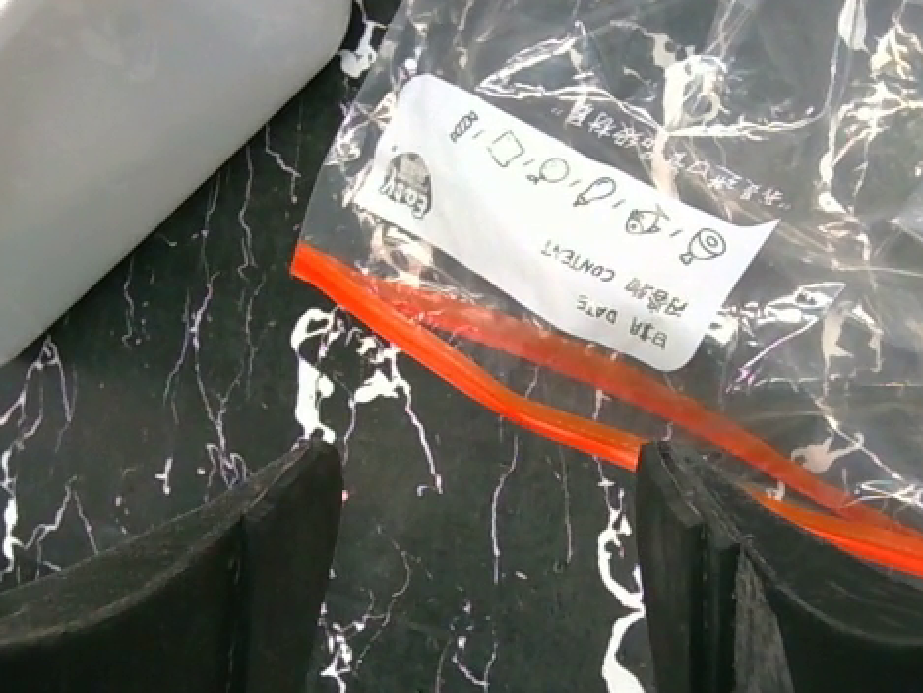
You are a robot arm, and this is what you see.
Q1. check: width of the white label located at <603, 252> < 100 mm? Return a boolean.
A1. true

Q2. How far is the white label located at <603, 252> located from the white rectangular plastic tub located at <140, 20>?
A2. 149 mm

